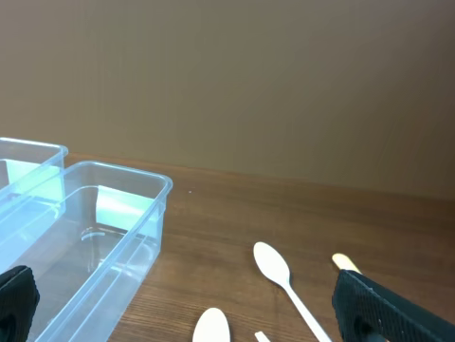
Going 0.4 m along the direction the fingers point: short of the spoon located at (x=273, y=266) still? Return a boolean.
False
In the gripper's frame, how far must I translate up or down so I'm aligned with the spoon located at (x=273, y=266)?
The gripper should go 0.188 m down.
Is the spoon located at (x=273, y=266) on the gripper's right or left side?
The answer is right.
